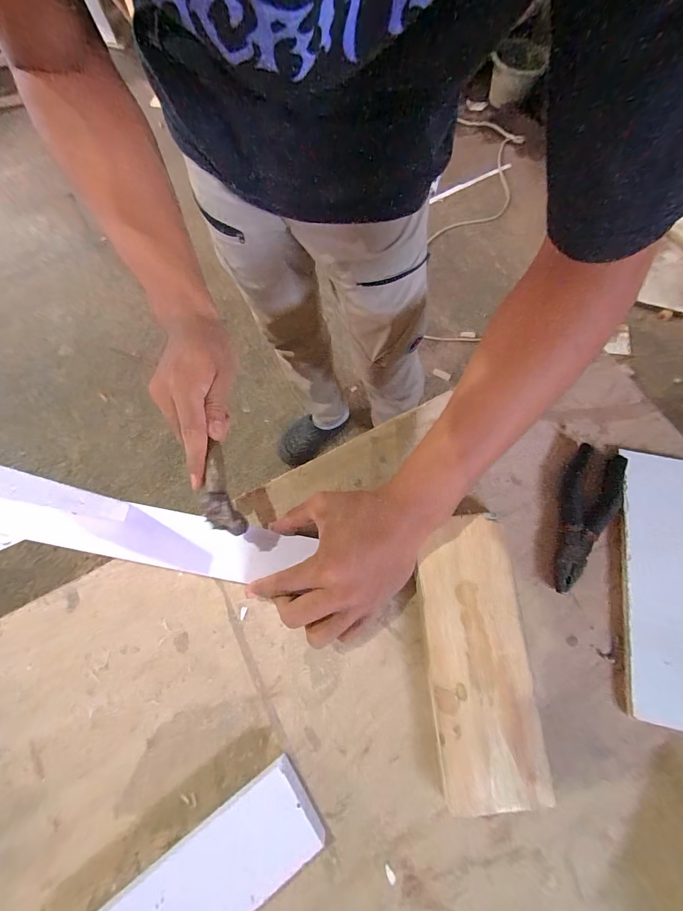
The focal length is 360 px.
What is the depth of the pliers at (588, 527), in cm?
35.0
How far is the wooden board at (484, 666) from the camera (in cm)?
31.2
